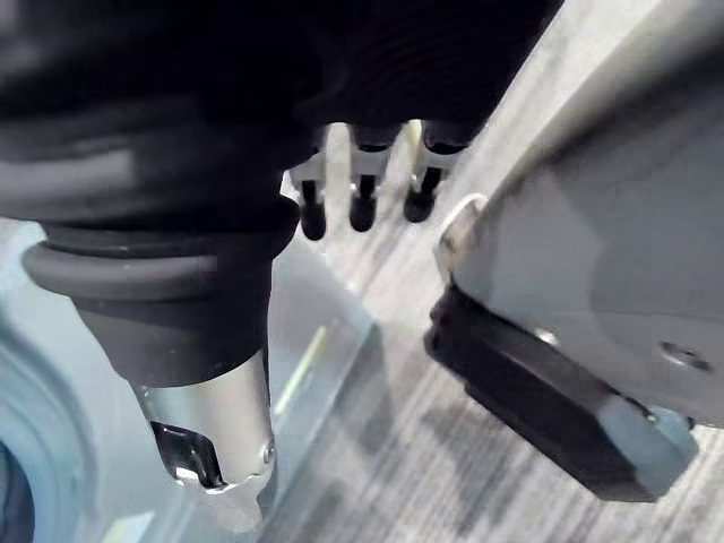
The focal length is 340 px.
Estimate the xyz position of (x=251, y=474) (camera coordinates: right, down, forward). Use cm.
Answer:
(-2.3, 4.3, 7.7)

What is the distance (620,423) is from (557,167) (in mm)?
73

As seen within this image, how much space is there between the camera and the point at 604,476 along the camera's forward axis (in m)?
0.10

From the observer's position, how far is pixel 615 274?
2.39 inches

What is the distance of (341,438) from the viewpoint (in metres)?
0.42

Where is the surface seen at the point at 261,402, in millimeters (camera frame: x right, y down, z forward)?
(-21, 27, 78)

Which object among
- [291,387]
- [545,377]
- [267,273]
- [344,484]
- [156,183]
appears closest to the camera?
[156,183]

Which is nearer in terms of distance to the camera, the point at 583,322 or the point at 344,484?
the point at 583,322

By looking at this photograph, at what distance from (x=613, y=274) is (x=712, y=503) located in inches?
16.24

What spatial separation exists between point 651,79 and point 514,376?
3.09 inches

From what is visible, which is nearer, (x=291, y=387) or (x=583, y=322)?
(x=583, y=322)

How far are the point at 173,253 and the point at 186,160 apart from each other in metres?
0.01

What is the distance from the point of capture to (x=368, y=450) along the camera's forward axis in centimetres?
40.7

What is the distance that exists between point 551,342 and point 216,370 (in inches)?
3.37

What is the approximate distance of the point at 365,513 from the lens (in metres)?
0.39

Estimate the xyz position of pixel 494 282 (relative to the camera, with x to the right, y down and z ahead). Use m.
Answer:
(0.040, 0.000, 0.096)

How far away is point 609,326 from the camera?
0.243ft

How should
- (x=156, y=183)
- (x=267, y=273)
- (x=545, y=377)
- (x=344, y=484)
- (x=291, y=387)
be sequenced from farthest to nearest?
(x=344, y=484) → (x=291, y=387) → (x=545, y=377) → (x=267, y=273) → (x=156, y=183)

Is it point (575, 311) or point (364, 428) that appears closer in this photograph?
point (575, 311)

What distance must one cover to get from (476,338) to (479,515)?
13.51 inches

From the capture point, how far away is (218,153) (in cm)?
4.5

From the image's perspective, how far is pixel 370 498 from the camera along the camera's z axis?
39.1 cm

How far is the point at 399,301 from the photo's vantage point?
45.1 cm
